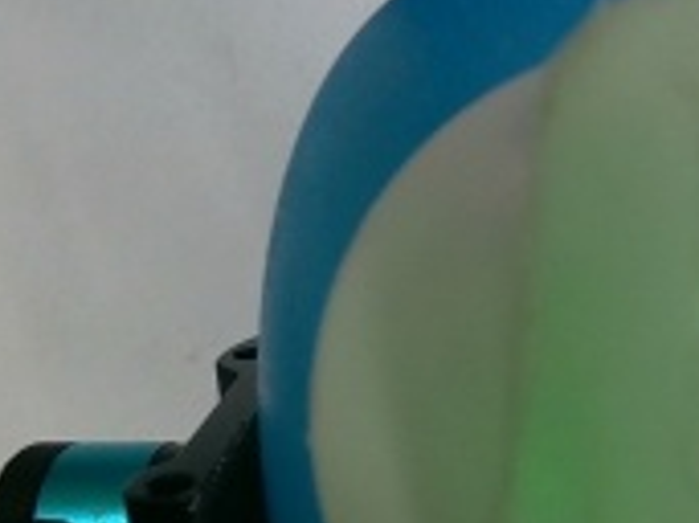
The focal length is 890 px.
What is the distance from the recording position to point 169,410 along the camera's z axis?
235 mm

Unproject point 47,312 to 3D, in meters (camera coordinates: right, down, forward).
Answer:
(-0.075, 0.014, 0.241)

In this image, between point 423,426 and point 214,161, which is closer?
point 423,426

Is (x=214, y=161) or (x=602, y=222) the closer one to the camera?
(x=602, y=222)

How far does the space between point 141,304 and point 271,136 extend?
5.4cm

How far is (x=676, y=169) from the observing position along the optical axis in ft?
0.200

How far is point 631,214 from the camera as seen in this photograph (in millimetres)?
61

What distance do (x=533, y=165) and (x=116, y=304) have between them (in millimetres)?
189

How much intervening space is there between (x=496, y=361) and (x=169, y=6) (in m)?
0.199

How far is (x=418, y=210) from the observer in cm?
6.9

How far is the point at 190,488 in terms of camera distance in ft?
0.261

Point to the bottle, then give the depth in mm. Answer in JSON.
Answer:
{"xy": [324, 308], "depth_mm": 75}

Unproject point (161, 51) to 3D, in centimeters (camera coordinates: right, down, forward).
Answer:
(-4.6, -5.3, 24.0)

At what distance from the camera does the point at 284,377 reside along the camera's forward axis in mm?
80

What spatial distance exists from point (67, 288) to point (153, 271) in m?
0.022

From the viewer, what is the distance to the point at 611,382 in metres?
0.060

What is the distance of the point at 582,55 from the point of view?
64 mm
